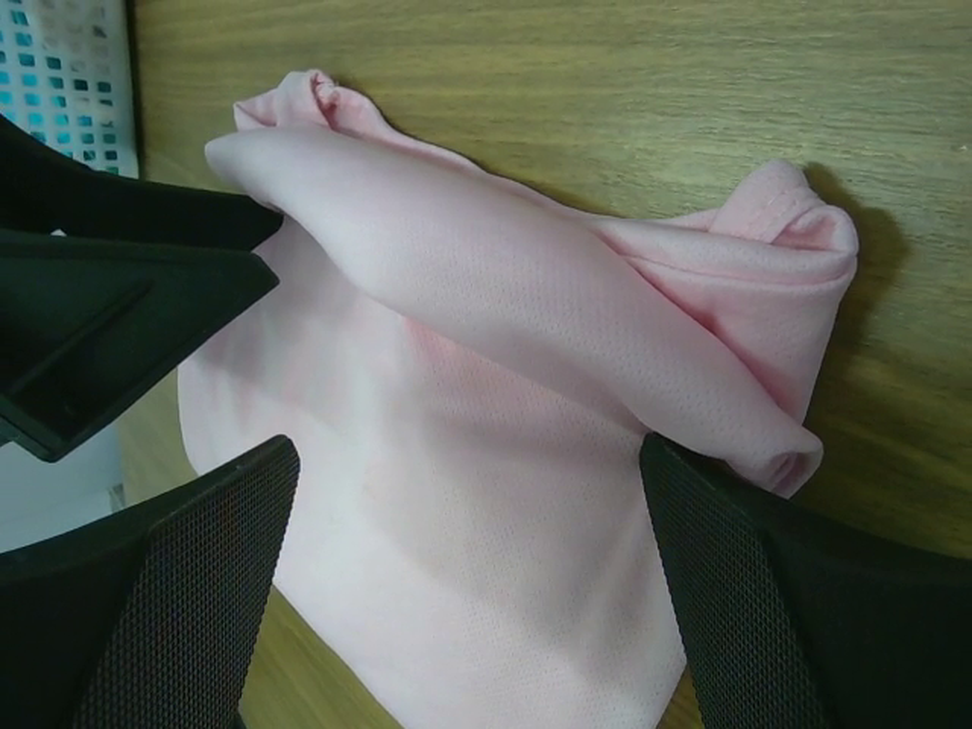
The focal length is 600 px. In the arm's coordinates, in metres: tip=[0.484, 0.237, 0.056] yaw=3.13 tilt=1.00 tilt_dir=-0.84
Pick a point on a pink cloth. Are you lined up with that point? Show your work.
Pink cloth: at (477, 474)
Where the gripper would land, going straight down: (522, 428)
Error right in the picture ≈ -0.013 m
Error up in the picture ≈ -0.015 m
Picture right, in the arm's axes = (cos(yaw), sin(yaw)) = (cos(3.13), sin(3.13)) = (-1.000, 0.012)
Picture up, in the arm's axes = (-sin(yaw), cos(yaw)) = (-0.012, -1.000)
Move = error right × picture right + error up × picture up = -0.013 × (-1.000, 0.012) + (-0.015) × (-0.012, -1.000) = (0.013, 0.015) m
New position = tip + move = (0.484, 0.237) + (0.013, 0.015) = (0.497, 0.252) m
Distance to move = √(0.013² + 0.015²) = 0.01985 m
Lined up (within 0.02 m)? 0.01985 < 0.02, so yes
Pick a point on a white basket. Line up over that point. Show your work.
White basket: at (66, 69)
Where the gripper would land, going straight down: (522, 428)
Error right in the picture ≈ -0.344 m
Error up in the picture ≈ 0.156 m
Picture right, in the arm's axes = (cos(yaw), sin(yaw)) = (cos(3.13), sin(3.13)) = (-1.000, 0.012)
Picture up, in the arm's axes = (-sin(yaw), cos(yaw)) = (-0.012, -1.000)
Move = error right × picture right + error up × picture up = -0.344 × (-1.000, 0.012) + 0.156 × (-0.012, -1.000) = (0.342, -0.160) m
New position = tip + move = (0.484, 0.237) + (0.342, -0.160) = (0.826, 0.077) m
Distance to move = √(0.342² + (-0.160)²) = 0.378 m
Already lined up (within 0.02 m)? 0.378 ≥ 0.02, so no
